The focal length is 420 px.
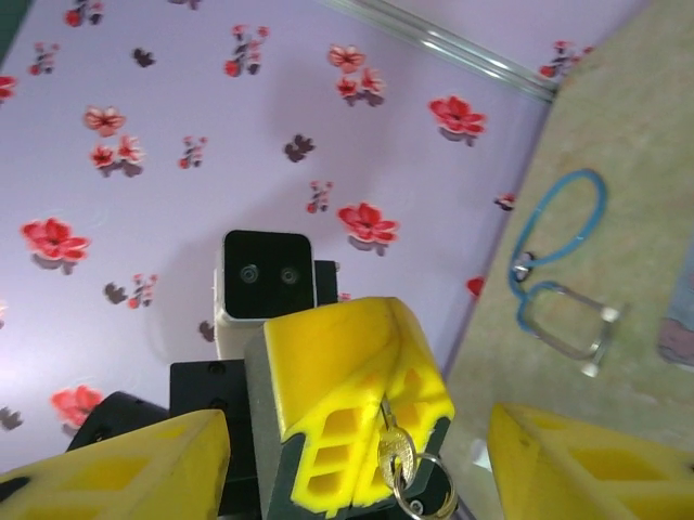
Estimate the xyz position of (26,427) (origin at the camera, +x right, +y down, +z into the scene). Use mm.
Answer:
(-563, 290, 727)

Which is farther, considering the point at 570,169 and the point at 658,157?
the point at 570,169

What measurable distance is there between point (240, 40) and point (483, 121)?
1.622ft

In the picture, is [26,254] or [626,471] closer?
[626,471]

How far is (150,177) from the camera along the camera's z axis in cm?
77.1

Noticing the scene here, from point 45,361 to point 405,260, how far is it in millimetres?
667

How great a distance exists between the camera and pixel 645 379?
33.3 centimetres

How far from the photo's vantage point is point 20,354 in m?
0.735

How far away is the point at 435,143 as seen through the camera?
814mm

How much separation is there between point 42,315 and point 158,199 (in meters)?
0.288

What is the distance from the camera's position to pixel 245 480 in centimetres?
14.6

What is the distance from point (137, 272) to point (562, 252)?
0.688m

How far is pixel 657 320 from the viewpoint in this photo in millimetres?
345

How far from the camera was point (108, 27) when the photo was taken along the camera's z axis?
0.789 meters

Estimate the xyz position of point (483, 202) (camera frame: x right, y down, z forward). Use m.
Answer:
(0.257, -0.113, 0.814)

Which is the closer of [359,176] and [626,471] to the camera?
[626,471]

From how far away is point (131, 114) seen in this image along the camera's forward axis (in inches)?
30.68

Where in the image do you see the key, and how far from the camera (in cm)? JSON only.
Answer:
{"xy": [395, 446], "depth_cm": 10.5}
